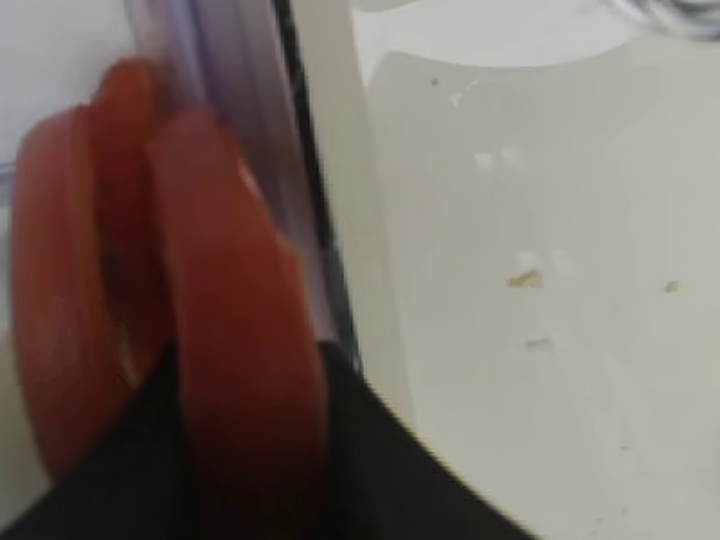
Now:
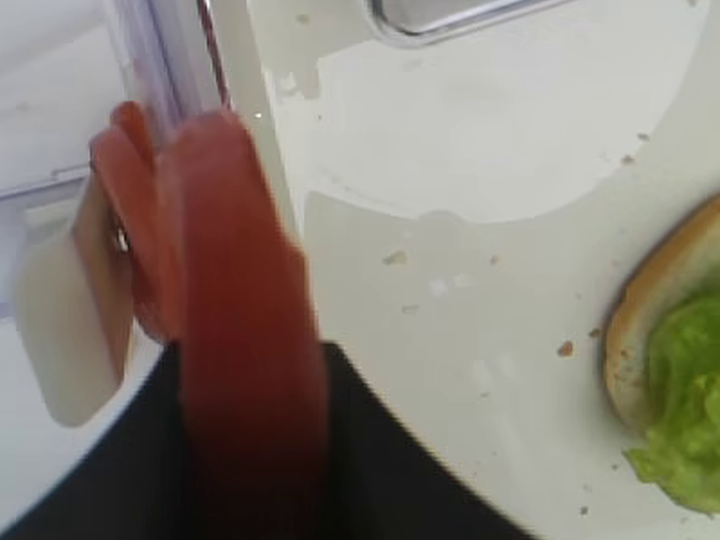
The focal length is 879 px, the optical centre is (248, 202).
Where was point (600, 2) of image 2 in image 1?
out of view
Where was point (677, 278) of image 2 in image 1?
out of view
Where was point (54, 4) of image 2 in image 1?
out of view
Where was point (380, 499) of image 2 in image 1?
on the gripper
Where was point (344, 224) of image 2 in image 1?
[457, 234]
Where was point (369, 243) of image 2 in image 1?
[491, 261]
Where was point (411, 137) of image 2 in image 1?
[577, 113]
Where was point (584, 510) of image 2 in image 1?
out of view
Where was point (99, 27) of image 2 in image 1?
out of view
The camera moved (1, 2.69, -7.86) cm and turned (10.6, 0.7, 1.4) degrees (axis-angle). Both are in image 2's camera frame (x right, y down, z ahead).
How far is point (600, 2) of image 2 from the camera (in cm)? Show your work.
Same point in image 1: out of view, so can't triangulate
Depth ≈ 21.0 cm
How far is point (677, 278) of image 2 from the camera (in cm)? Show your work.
Same point in image 1: out of view, so can't triangulate
Depth ≈ 22.2 cm
